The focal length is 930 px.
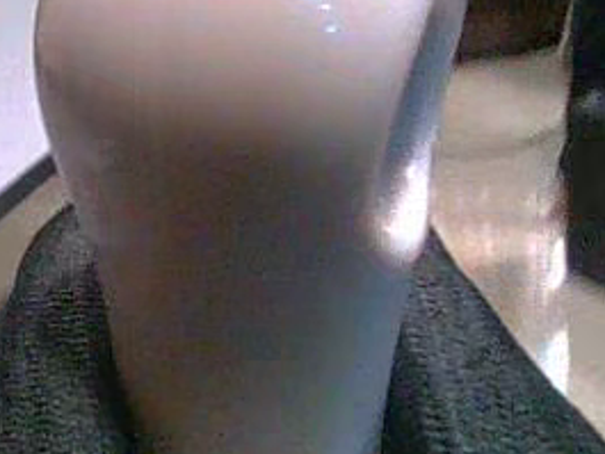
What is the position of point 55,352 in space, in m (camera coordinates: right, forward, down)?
(-0.018, 0.065, 0.009)

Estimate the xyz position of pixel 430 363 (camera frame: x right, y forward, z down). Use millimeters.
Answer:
(9, 72, 10)

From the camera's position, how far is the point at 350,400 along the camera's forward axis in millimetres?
65

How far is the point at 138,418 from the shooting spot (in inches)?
2.48

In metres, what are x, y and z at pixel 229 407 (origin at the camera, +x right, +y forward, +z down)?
(-0.005, 0.062, 0.012)

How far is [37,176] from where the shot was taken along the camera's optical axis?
55.5 cm

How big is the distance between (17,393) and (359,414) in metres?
0.024

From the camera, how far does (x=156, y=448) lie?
64 millimetres

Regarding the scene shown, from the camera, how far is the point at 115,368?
0.063m

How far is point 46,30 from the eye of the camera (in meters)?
0.063

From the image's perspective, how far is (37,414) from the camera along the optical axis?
0.205 feet

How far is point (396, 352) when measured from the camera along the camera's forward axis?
0.071 metres

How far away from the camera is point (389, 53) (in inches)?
2.44
